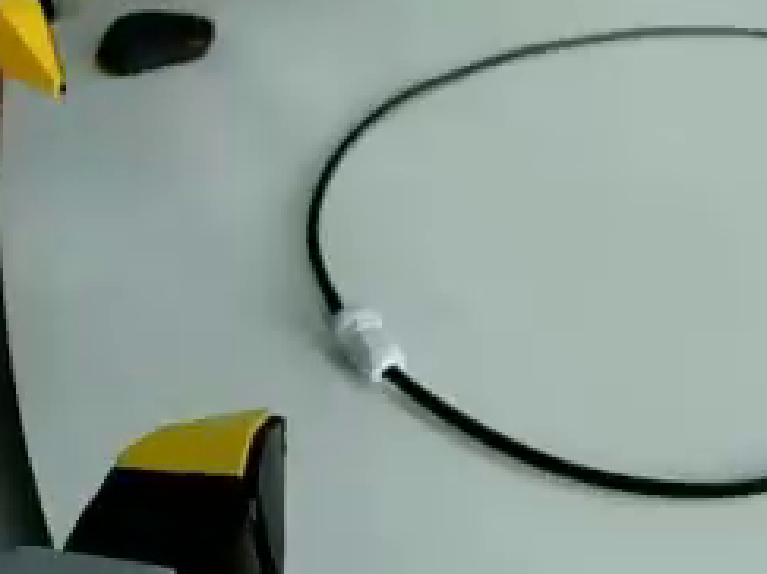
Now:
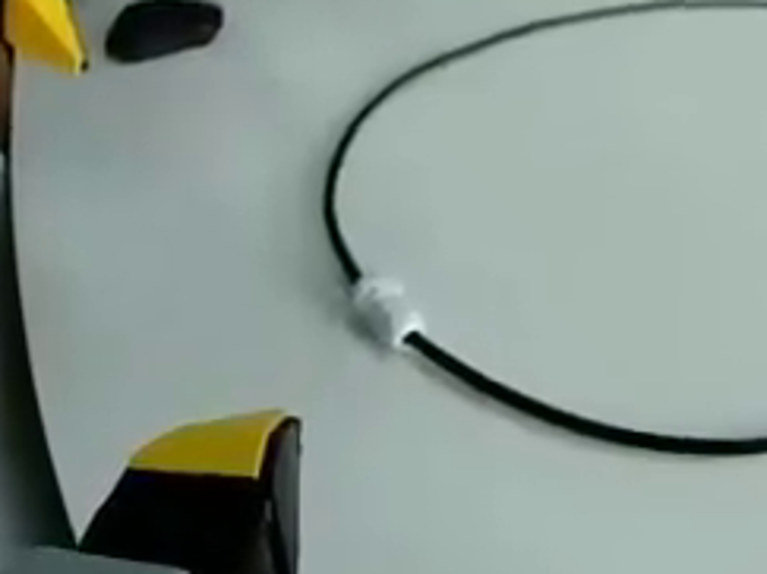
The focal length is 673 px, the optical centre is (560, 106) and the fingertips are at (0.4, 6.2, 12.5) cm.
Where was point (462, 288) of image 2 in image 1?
[443, 320]
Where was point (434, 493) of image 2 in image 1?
[409, 530]
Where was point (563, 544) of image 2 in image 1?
out of view
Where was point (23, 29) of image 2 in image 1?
[4, 49]
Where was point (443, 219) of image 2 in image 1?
[428, 250]
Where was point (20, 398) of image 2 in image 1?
[4, 415]
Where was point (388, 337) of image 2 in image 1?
[368, 370]
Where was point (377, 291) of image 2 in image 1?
[358, 323]
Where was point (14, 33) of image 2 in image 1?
out of view
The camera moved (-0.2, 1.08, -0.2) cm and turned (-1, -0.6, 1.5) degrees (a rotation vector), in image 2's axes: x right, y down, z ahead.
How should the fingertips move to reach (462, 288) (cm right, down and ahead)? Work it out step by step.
Match in image 1: (443, 320)
Lens distortion: too large to triangulate
Depth by eye ≈ 28.2 cm
Right of the camera ≈ -4.3 cm
Down from the camera ≈ 7.9 cm
Offset = (right, down, depth) - fingertips = (-4.3, 7.9, 28.2) - (0.4, 6.2, 12.5) = (-4.7, 1.7, 15.7) cm
Would the fingertips close on that exact spot? no
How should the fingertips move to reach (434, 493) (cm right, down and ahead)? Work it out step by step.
Match in image 1: (409, 530)
Lens distortion: too large to triangulate
Depth by eye ≈ 19.5 cm
Right of the camera ≈ -4.2 cm
Down from the camera ≈ 12.9 cm
Offset = (right, down, depth) - fingertips = (-4.2, 12.9, 19.5) - (0.4, 6.2, 12.5) = (-4.6, 6.7, 7.0) cm
Would the fingertips close on that exact spot? no
